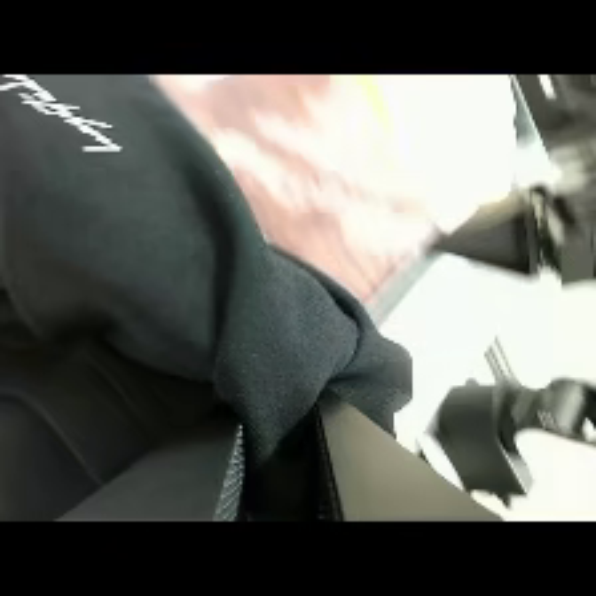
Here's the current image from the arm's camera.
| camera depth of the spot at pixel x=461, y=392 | 71.7 cm. |
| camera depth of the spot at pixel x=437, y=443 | 69.0 cm. |
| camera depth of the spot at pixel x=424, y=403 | 67.5 cm. |
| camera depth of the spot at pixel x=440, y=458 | 69.3 cm. |
